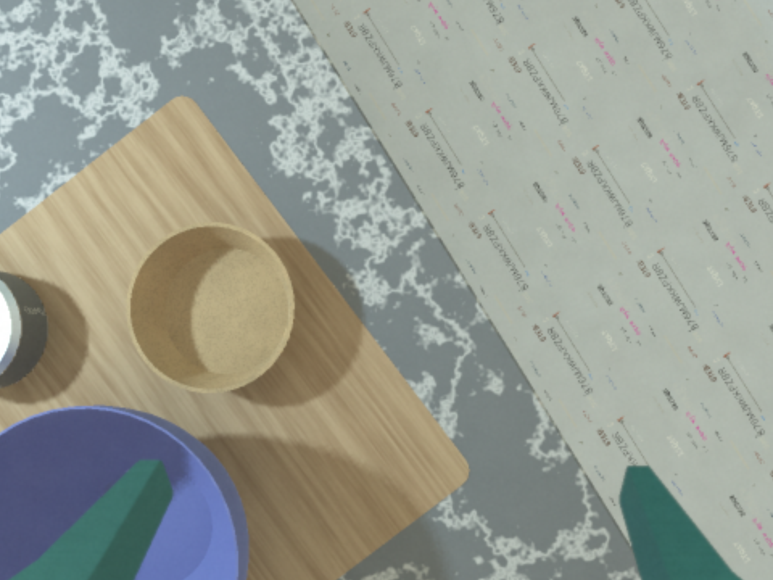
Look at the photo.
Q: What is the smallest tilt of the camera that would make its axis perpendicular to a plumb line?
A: 80 degrees
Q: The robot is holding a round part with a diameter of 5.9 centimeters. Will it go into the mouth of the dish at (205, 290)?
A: Yep
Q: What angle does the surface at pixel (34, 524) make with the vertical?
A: 42 degrees
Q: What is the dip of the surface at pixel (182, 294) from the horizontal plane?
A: 0 degrees
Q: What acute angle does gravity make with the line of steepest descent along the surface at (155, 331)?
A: 20 degrees
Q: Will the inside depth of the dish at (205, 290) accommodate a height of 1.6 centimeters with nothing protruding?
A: Yep
